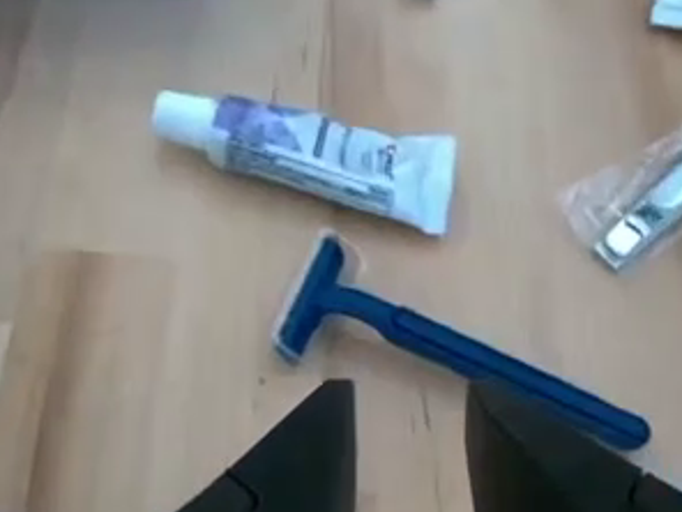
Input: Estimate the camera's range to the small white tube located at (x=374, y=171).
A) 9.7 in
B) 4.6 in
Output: A
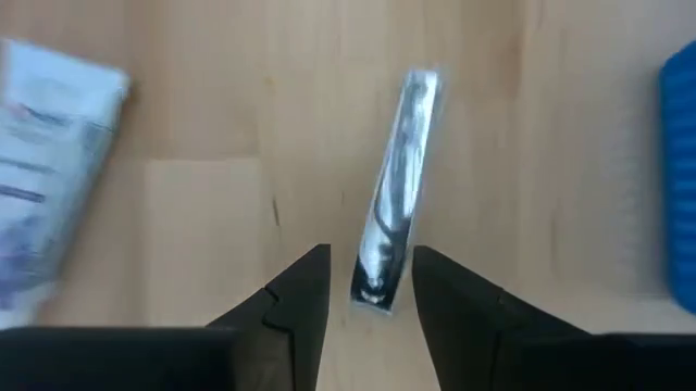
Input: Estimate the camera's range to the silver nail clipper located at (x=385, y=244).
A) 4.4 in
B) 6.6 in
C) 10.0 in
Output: A
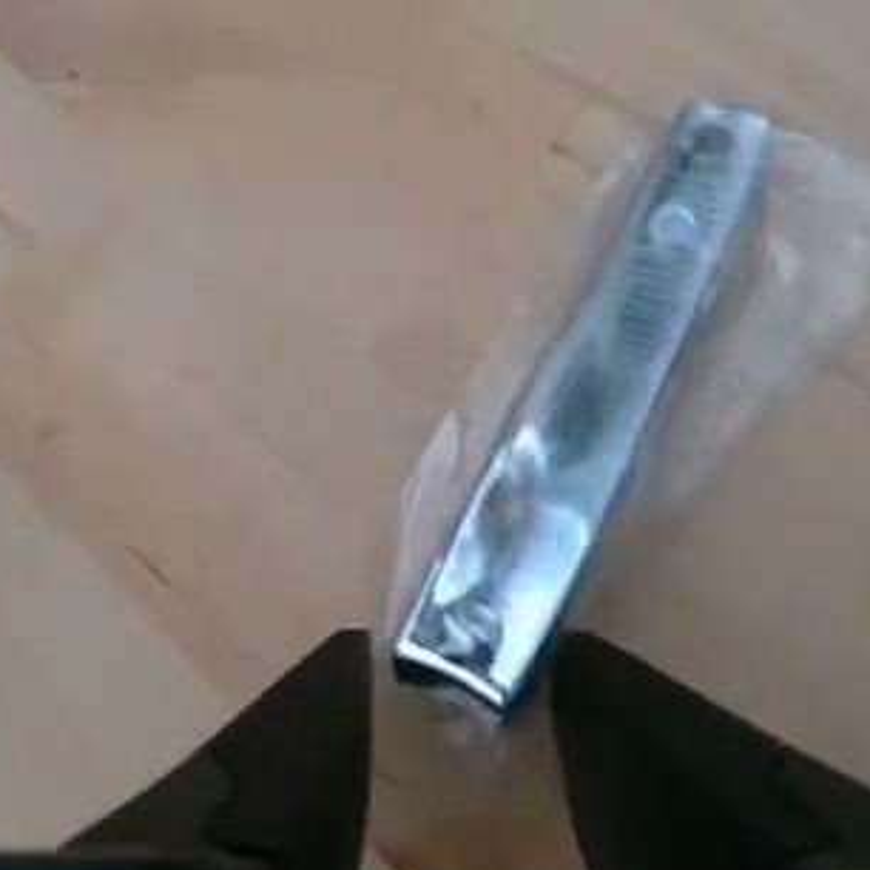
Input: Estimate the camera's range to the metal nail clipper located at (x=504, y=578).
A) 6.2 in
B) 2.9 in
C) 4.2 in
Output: C
